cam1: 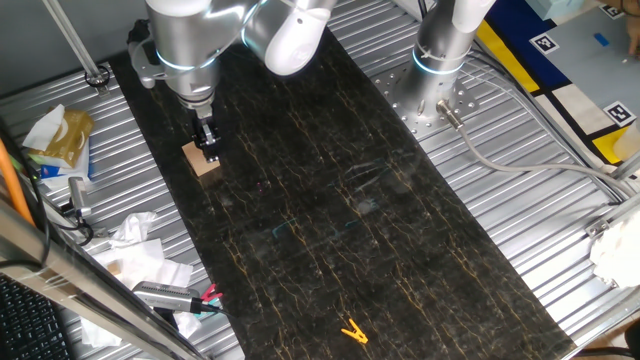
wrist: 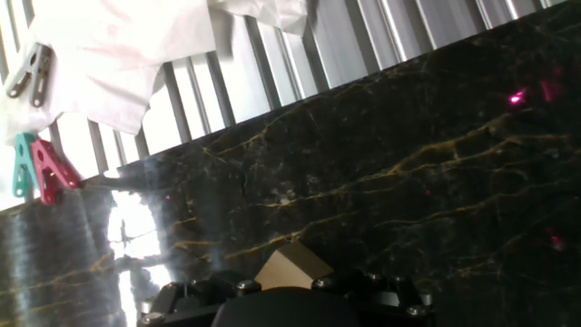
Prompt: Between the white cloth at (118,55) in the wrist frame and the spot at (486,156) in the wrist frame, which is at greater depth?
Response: the white cloth at (118,55) in the wrist frame

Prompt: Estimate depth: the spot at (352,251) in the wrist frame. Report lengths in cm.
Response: about 29.8 centimeters

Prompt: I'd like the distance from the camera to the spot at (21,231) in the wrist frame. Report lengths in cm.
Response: about 36.5 centimeters

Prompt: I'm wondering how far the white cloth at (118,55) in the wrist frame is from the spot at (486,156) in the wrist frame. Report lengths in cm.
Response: about 30.1 centimeters

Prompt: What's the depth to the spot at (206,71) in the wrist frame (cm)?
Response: about 33.9 centimeters

